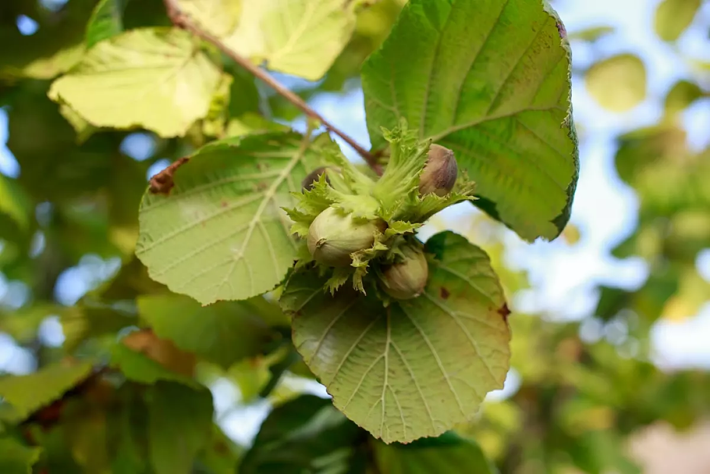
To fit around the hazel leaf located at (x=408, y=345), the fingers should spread 59 mm.
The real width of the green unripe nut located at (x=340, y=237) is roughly 15 mm.
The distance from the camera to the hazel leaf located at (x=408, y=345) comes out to 263 mm.
